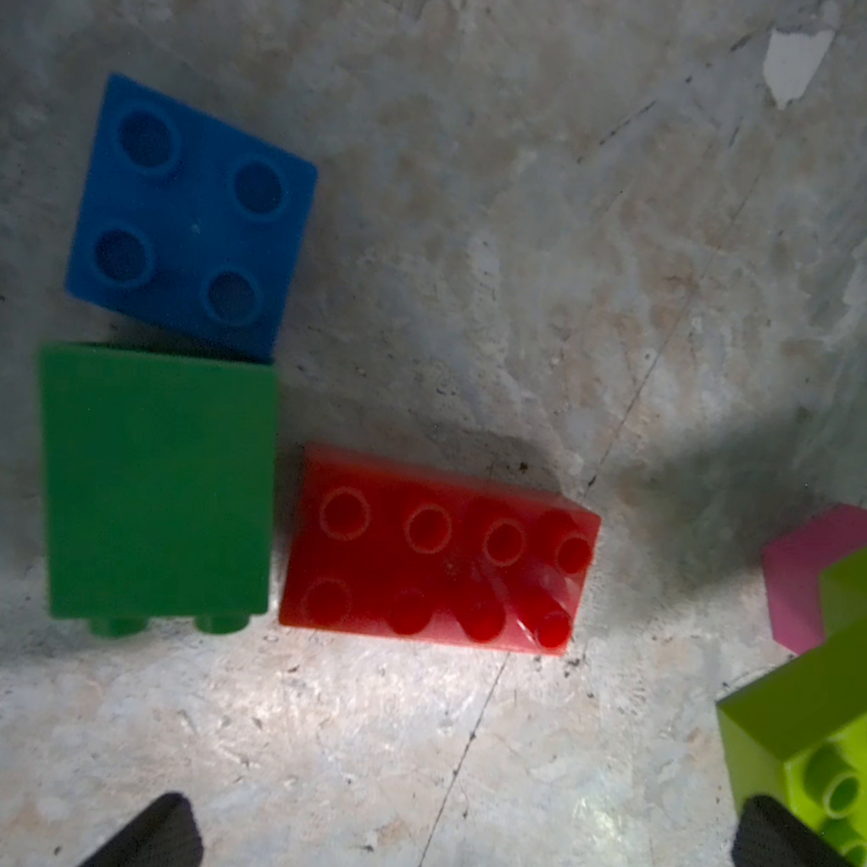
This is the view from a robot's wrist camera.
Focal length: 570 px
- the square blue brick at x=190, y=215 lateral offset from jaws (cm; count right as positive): -4.4
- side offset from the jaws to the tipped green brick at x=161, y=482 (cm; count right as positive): -4.6
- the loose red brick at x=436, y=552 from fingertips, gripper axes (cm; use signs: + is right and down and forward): (-0.6, -2.6, +3.3)
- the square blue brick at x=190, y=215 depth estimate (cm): 9.0
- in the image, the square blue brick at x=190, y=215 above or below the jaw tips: above
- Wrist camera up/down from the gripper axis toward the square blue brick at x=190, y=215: up
